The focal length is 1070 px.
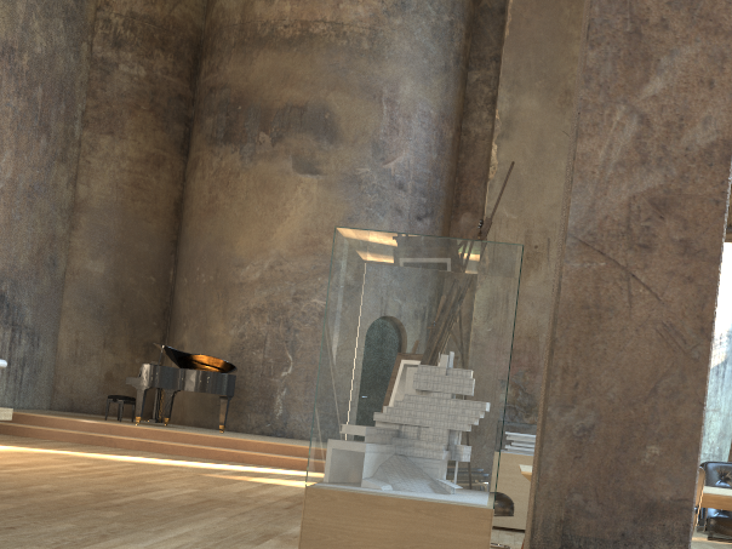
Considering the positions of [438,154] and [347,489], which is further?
[347,489]

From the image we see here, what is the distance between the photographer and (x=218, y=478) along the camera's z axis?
39.7 ft

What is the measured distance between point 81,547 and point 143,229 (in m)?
14.0

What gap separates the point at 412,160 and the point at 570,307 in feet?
48.7

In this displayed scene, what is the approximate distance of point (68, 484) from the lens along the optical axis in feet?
31.4

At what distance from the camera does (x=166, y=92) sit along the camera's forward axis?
790 inches

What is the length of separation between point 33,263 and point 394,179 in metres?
6.15

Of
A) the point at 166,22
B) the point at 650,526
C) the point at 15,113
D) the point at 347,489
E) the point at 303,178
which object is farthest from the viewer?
the point at 347,489

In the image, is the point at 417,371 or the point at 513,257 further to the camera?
the point at 513,257

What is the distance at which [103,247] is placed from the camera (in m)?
19.2

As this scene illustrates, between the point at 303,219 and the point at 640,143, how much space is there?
14168mm

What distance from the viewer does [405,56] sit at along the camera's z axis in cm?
1889

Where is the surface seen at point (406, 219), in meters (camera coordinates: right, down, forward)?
(0.71, -0.93, 18.76)

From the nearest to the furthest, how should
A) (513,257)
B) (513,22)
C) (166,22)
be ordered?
(513,22) < (166,22) < (513,257)

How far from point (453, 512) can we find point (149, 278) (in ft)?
56.0

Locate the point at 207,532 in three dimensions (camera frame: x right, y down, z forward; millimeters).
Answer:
(-1103, 1795, 7312)

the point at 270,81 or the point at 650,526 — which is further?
the point at 270,81

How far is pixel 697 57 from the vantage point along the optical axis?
13.9 feet

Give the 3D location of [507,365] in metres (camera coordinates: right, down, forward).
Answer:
(7.77, 4.99, 58.18)

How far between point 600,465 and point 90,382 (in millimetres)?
15961

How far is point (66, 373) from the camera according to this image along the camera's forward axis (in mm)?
18722

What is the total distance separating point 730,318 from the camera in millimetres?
17856

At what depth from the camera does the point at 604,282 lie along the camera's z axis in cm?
417
